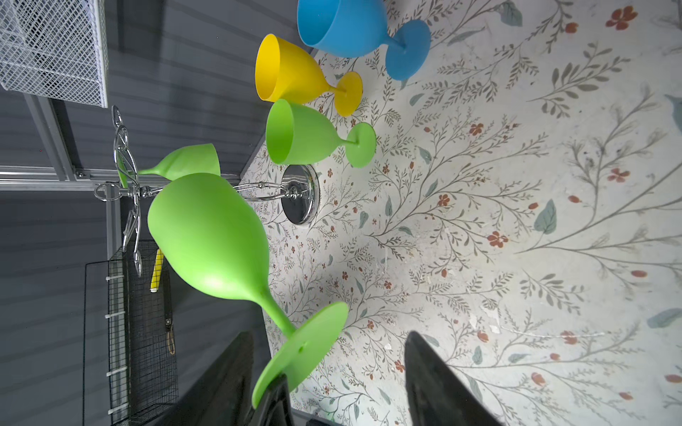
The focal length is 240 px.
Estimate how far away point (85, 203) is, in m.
0.683
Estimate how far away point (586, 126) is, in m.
0.222
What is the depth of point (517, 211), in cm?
26.5
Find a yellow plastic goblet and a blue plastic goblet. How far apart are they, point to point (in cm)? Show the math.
Yellow plastic goblet: pixel (290, 77), depth ≈ 33.7 cm
Blue plastic goblet: pixel (342, 27), depth ≈ 24.8 cm
Difference in the image plane ≈ 6.9 cm
Depth difference = 33.7 - 24.8 = 8.9 cm
Straight-line distance = √(difference in the image plane² + depth difference²) = √(6.9² + 8.9²) = 11.3 cm
